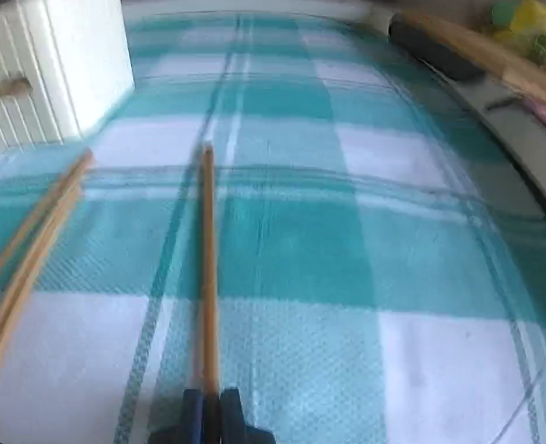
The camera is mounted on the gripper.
The difference in camera distance, point (336, 25) minus point (154, 379), is 49 cm.
Measured from the camera, point (464, 349) is 14 cm away.
Point (151, 367) is at a depth of 12 cm.
